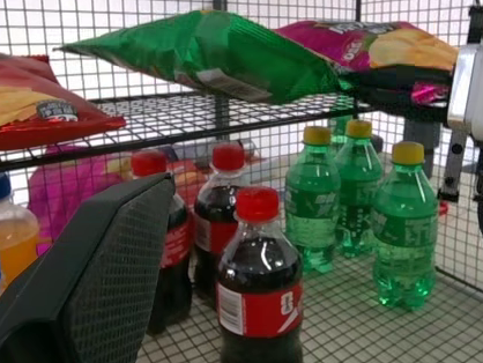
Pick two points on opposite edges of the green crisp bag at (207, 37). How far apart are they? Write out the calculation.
Physical size ~ 4.8 cm
Opposite edges: (195, 87), (214, 10)
Size in pixels = sqrt((214 - 195)**2 + (87 - 10)**2) = 79 px
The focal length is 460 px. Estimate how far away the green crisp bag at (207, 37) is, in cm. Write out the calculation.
Depth = focal length * physical size / size in pixels = 460 * 4.8 / 79 = 27.9 cm
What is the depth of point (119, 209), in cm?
7.6
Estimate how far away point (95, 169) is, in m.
0.50
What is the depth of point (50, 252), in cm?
6.6
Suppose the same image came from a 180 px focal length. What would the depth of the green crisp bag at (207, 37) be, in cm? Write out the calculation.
Depth = focal length * physical size / size in pixels = 180 * 4.8 / 79 = 10.9 cm
